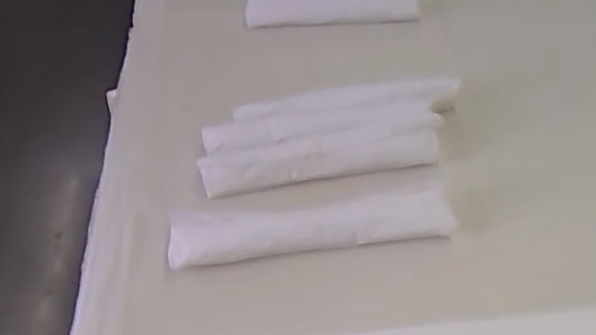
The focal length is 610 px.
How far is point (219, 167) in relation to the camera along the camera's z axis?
2.179 ft

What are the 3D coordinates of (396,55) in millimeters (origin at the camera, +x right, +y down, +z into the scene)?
(158, -179, 970)

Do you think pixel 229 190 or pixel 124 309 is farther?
pixel 229 190

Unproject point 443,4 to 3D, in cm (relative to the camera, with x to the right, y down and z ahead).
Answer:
(22.7, -25.5, 94.5)

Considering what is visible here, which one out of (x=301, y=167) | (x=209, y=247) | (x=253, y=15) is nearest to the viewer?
(x=209, y=247)

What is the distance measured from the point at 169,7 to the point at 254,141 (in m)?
0.495

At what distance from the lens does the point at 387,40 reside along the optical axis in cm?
95.4

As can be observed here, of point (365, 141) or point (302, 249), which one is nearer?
point (302, 249)

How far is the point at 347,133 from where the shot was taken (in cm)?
69.6

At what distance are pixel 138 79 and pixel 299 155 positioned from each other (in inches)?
18.64

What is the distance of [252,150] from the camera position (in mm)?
680

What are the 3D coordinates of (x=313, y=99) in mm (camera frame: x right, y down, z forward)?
(20, -85, 755)

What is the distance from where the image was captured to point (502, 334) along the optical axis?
22.09 inches

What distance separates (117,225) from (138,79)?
0.429 metres

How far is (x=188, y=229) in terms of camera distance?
1.998ft

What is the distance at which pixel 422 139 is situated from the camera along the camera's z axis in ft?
2.233

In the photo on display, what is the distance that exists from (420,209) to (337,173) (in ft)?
0.382

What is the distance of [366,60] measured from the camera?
3.205 ft

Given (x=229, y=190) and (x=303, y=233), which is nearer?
(x=303, y=233)

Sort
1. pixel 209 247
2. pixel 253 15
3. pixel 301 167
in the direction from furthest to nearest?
pixel 253 15, pixel 301 167, pixel 209 247

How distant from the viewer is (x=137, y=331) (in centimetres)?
61.6

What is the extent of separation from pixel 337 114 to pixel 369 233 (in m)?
0.169

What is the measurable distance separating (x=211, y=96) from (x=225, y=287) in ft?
1.442
